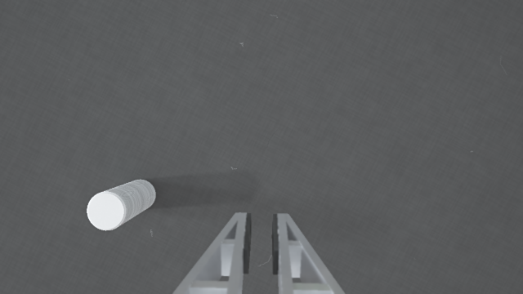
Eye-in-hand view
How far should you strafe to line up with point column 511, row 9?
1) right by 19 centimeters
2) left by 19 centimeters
1) right by 19 centimeters
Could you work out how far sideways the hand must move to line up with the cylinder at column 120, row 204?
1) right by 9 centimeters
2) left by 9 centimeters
2) left by 9 centimeters
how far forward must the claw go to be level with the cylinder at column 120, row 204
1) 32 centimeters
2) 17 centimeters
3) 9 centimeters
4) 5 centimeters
3) 9 centimeters
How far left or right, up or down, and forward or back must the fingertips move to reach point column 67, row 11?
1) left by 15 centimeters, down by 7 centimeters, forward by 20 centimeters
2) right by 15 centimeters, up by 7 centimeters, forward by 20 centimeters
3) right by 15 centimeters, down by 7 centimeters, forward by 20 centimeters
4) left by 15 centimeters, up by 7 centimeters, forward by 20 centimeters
4) left by 15 centimeters, up by 7 centimeters, forward by 20 centimeters
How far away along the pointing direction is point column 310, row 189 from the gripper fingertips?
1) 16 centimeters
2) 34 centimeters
1) 16 centimeters
